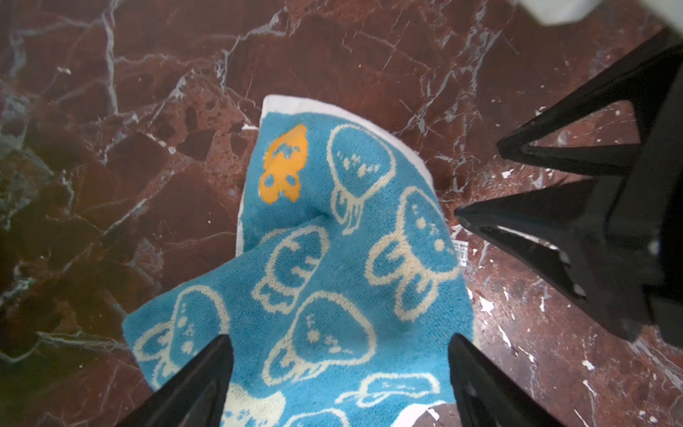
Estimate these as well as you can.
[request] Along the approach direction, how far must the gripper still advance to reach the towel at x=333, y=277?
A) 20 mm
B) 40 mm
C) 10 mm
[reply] B
